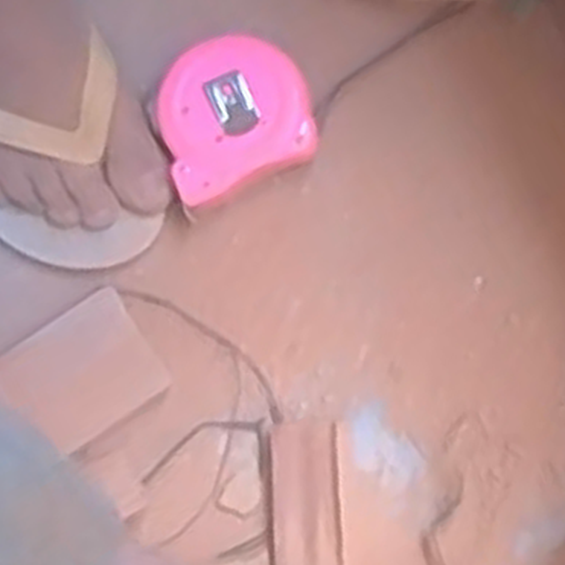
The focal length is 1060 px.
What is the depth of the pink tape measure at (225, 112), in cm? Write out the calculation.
Edges: (208, 39), (256, 183)
Actual size ≈ 8.5 cm
Apparent size = √((256 − 208)² + (183 − 39)²) = 152 px
Distance from the camera = focal length × actual size / apparent size = 1060 × 8.5 / 152 = 59.3 cm
